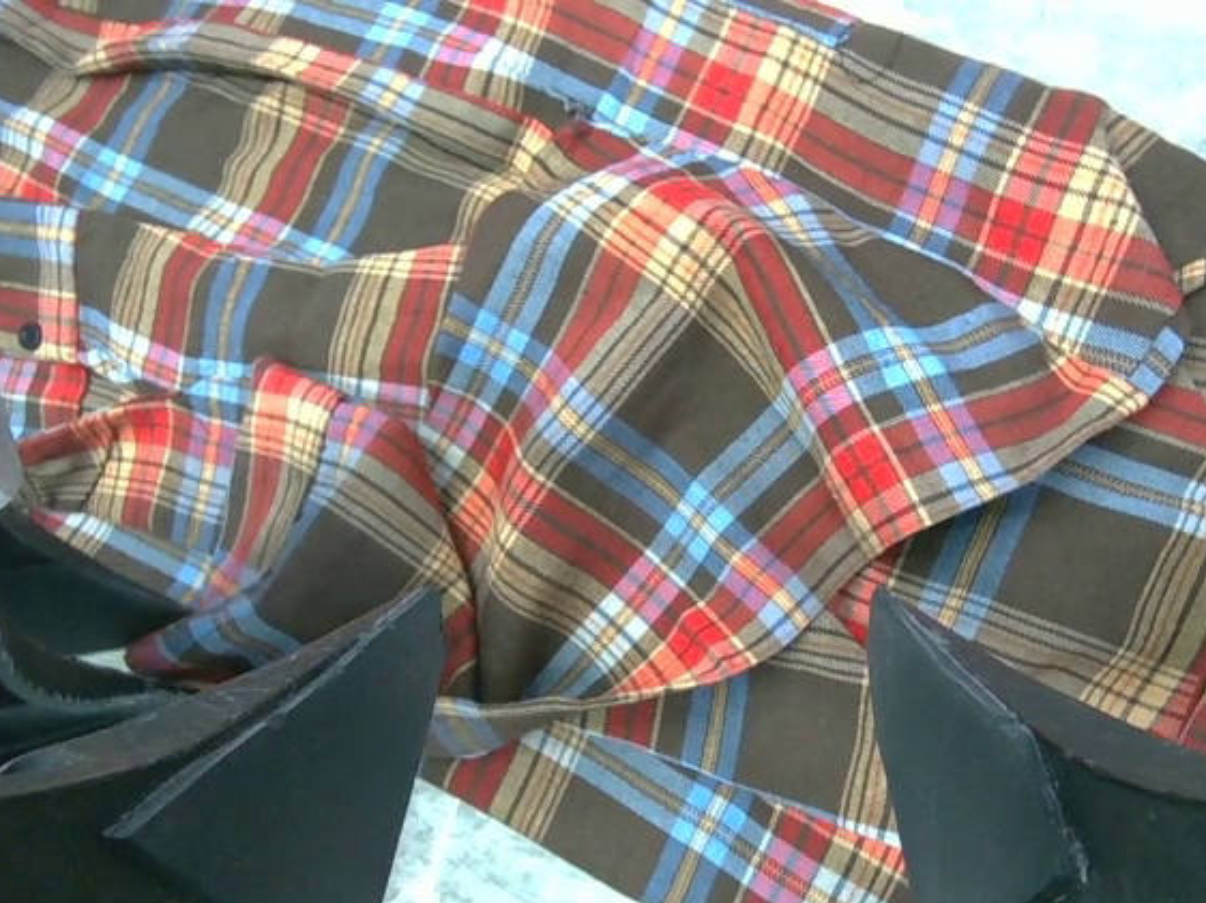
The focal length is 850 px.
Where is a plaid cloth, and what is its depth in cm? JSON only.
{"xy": [666, 331], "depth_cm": 28.0}
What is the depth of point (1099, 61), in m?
0.303
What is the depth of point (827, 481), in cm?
27.3
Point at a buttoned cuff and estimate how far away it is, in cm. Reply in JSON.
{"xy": [26, 241], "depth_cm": 36.7}
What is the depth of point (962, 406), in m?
0.257
